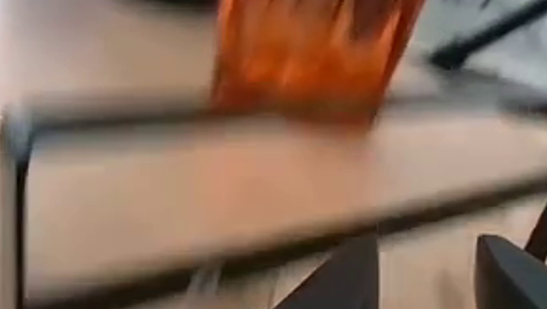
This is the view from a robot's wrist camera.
[request] 0.3 meters — is point <466, 160> closer than that to the camera? Yes or no?
[reply] yes
[request] Depth check: which is nearer the camera, point <388, 217> or point <152, 59>?
[reply] point <388, 217>
[request] Looking at this photo, is point <209, 184> farther from the camera than point <500, 156>? Yes or no?
[reply] no
[request] Find the distance between point <286, 63> and the camera. Roughly is fine.
[reply] 0.19 meters
[request] What is the direct line distance between point <466, 160> and point <209, 184>? Roughly is fine.
[reply] 0.09 meters
